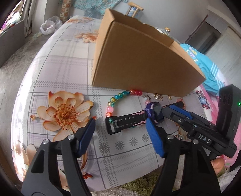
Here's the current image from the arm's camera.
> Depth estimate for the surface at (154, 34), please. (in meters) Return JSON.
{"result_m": 0.290}
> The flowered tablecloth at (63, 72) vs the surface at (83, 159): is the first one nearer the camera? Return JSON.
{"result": false}
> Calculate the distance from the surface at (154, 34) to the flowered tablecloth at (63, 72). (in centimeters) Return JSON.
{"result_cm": 34.1}
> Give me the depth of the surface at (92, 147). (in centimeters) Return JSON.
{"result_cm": 10.6}
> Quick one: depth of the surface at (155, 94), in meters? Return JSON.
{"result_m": 0.215}
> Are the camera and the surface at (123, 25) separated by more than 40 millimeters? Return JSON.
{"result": true}
